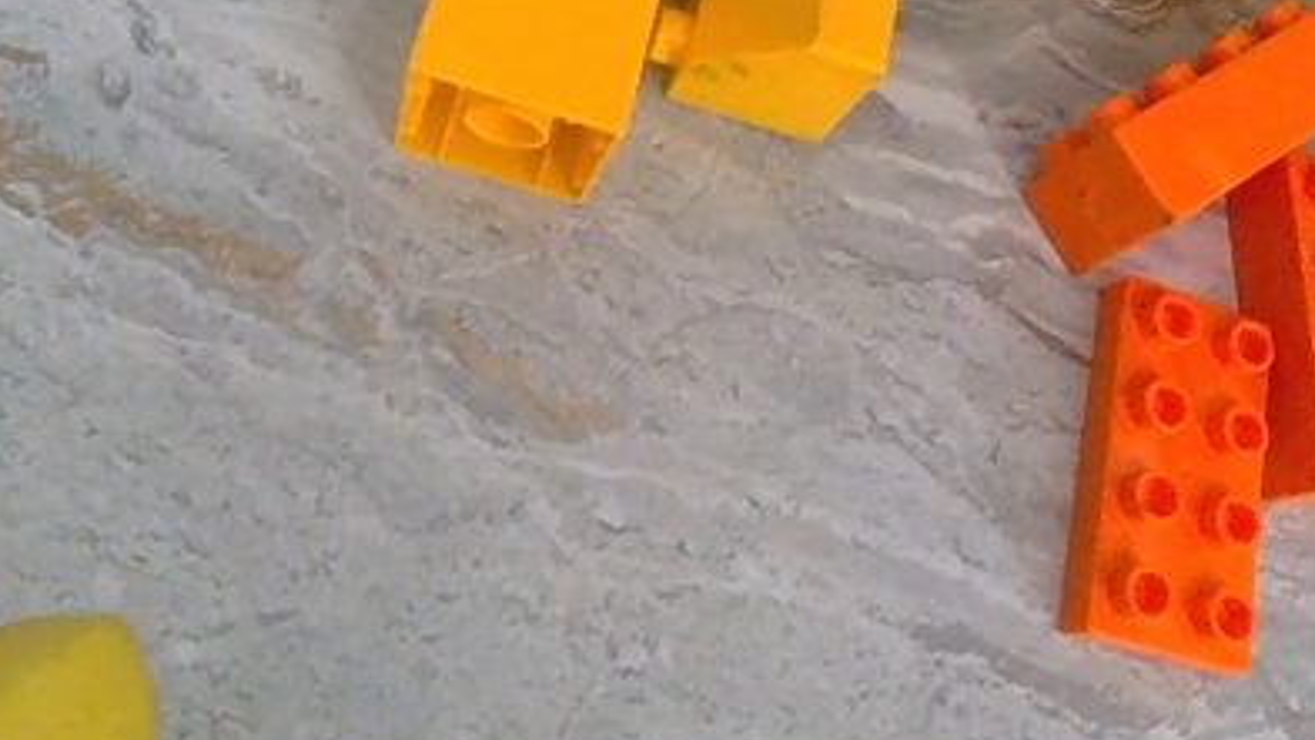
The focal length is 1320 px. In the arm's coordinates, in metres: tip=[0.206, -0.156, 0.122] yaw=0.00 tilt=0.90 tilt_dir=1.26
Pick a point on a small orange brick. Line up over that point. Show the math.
Small orange brick: pixel (1176, 433)
Going straight down, the gripper lands at: (532, 721)
Gap right in the picture ≈ 0.104 m
Gap up in the picture ≈ 0.046 m
Picture right, in the arm's axes = (cos(yaw), sin(yaw)) = (cos(0.00), sin(0.00)) = (1.000, 0.000)
Picture up, in the arm's axes = (-sin(yaw), cos(yaw)) = (0.000, 1.000)
Move = gap right * picture right + gap up * picture up = 0.104 * (1.000, 0.000) + 0.046 * (0.000, 1.000) = (0.104, 0.046) m
Goal = tip + move = (0.206, -0.156) + (0.104, 0.046) = (0.310, -0.110) m
Length of the move = sqrt(0.104^2 + 0.046^2) = 0.114 m
Lined up before the move (within 0.02 m)? 0.114 >= 0.02, so no
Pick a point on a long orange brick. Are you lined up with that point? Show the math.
Long orange brick: pixel (1176, 145)
Going straight down, the gripper lands at: (532, 721)
Gap right in the picture ≈ 0.096 m
Gap up in the picture ≈ 0.091 m
Picture right, in the arm's axes = (cos(yaw), sin(yaw)) = (cos(0.00), sin(0.00)) = (1.000, 0.000)
Picture up, in the arm's axes = (-sin(yaw), cos(yaw)) = (0.000, 1.000)
Move = gap right * picture right + gap up * picture up = 0.096 * (1.000, 0.000) + 0.091 * (0.000, 1.000) = (0.096, 0.091) m
Goal = tip + move = (0.206, -0.156) + (0.096, 0.091) = (0.302, -0.065) m
Length of the move = sqrt(0.096^2 + 0.091^2) = 0.132 m
Lined up (within 0.02 m)? 0.132 >= 0.02, so no
